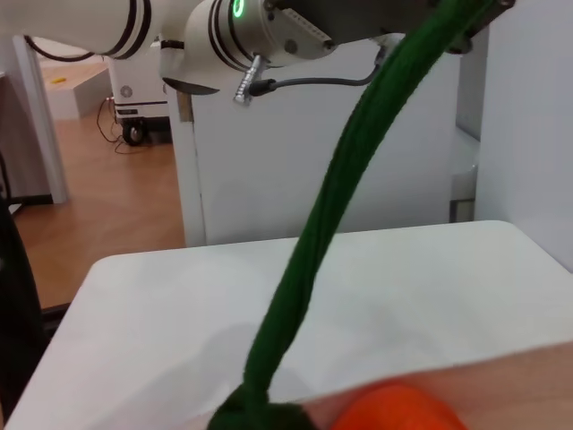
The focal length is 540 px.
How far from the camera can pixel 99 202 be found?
8.140ft

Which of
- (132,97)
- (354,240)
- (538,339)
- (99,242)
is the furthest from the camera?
(132,97)

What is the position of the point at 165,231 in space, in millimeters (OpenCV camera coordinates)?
(-504, 61, 2147)

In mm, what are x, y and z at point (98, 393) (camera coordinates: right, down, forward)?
(-173, 158, 488)

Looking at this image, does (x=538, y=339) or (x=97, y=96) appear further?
(x=97, y=96)

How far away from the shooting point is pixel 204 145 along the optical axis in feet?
2.446

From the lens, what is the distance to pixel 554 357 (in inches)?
19.37

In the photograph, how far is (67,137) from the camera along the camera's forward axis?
3.634 m

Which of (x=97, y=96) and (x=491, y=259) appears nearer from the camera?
(x=491, y=259)

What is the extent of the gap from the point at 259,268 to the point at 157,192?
78.28 inches

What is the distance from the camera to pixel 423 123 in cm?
82.4

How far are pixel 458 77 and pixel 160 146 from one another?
2727 millimetres

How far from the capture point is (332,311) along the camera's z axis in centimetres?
58.8

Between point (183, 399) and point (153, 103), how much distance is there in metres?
2.807

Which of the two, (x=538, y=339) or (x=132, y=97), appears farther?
(x=132, y=97)

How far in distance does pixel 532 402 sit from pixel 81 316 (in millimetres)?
462

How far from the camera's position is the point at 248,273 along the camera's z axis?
674 mm

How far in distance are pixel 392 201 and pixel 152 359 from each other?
1.540ft

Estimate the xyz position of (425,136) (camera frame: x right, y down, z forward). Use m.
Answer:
(0.204, -0.122, 0.834)

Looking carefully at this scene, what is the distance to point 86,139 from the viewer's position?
3551 millimetres

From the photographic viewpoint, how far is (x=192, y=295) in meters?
0.635

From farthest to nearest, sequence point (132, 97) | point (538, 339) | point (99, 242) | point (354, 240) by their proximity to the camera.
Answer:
point (132, 97) > point (99, 242) > point (354, 240) > point (538, 339)

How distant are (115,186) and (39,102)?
523mm
